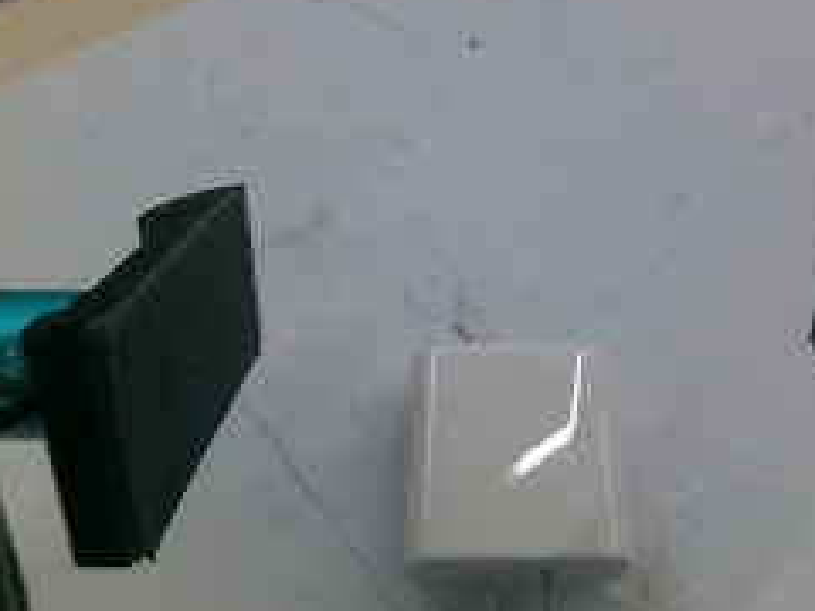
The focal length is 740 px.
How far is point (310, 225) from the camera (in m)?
0.231
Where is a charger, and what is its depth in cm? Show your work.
Position in the image: (551, 388)
Edges: (516, 347), (516, 578)
Size in the image = 578 − 347 = 231 px
Actual size ≈ 4.9 cm
Depth = focal length × actual size ÷ size in the image = 740 × 4.9 ÷ 231 = 15.7 cm
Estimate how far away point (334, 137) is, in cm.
25.5
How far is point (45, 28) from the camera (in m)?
0.296
